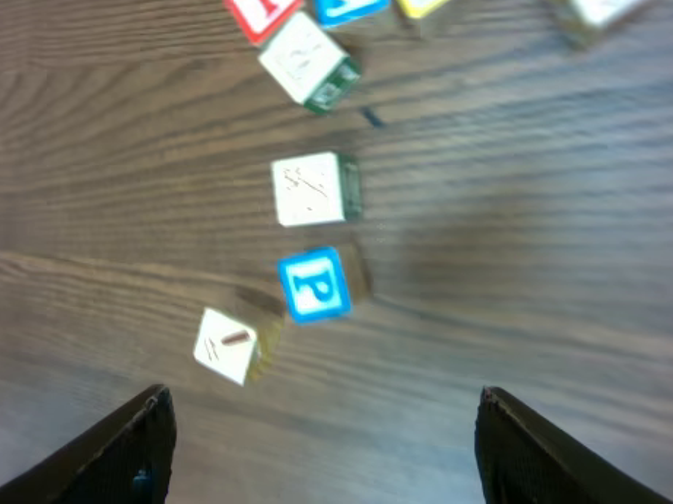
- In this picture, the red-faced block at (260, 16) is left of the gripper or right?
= left
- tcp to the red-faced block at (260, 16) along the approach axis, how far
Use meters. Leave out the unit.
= 0.165
